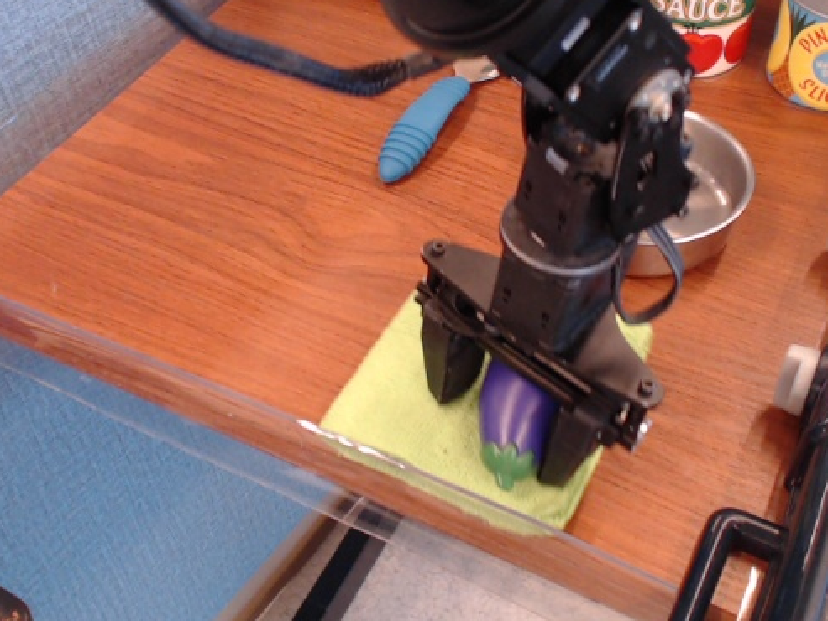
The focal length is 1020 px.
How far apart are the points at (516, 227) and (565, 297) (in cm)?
2.8
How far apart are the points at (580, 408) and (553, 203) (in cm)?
8.5
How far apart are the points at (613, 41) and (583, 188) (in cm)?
6.3
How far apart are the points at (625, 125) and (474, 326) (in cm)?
13.4
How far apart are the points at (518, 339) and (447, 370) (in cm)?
5.7
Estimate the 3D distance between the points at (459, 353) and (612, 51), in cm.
18.5
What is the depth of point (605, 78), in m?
0.245
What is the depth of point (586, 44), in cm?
23.8
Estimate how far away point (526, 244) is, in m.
0.318
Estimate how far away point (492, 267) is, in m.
0.371
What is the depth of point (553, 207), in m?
0.308
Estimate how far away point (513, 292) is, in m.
0.342
